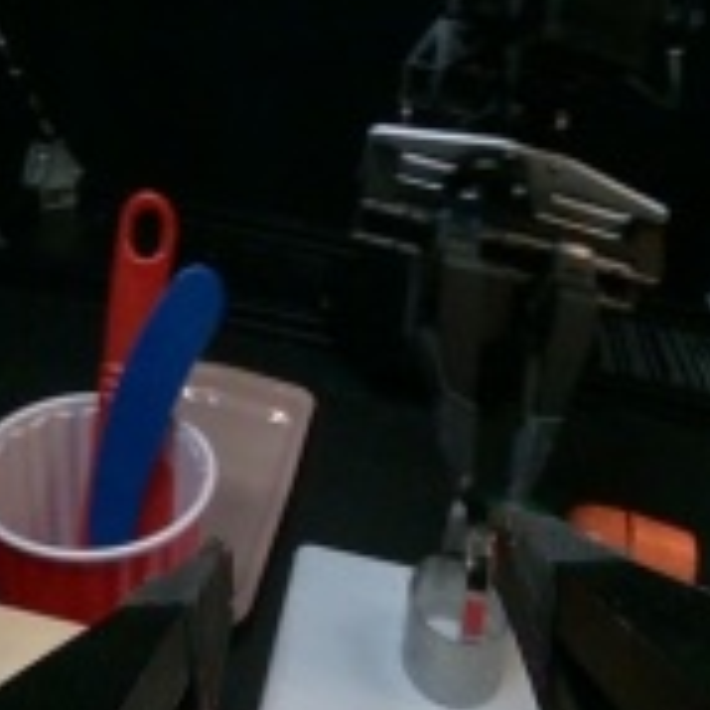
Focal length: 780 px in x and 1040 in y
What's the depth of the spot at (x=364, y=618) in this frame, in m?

0.440 m

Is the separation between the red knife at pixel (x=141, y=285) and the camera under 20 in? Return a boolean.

true

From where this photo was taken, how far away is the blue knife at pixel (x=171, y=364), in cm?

33.9 cm

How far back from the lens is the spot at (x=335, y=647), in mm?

420 mm

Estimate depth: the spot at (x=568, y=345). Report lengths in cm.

33.3 cm

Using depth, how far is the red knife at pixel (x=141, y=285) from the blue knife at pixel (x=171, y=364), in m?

0.032 m

